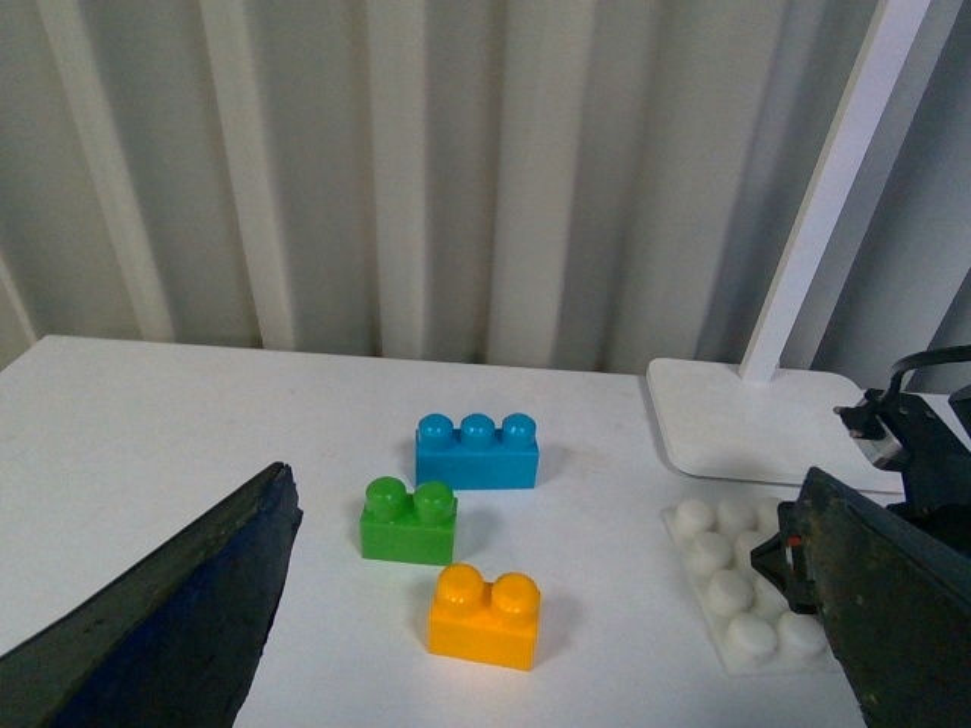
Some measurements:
In real life, the blue three-stud brick at x=478, y=452 is about 3.8 inches long.
Ranking the green brick at x=407, y=524 and the yellow block by depth, the farther comes out as the green brick.
Edge to edge, the blue three-stud brick at x=478, y=452 spans 2.5 inches.
The yellow block has a width of 2.5 inches.
Seen from the camera, the blue three-stud brick at x=478, y=452 lies at a depth of 18.5 inches.
